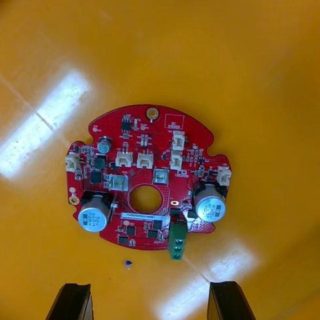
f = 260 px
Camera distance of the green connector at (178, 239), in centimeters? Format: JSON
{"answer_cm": 14.5}
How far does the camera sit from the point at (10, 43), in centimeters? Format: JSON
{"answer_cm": 14.1}
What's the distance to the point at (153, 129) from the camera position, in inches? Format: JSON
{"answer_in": 5.3}
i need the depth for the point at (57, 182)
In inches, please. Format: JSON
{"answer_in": 6.2}
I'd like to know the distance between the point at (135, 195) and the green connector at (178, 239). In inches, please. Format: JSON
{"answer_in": 1.4}
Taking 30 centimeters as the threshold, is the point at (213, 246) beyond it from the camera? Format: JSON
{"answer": false}
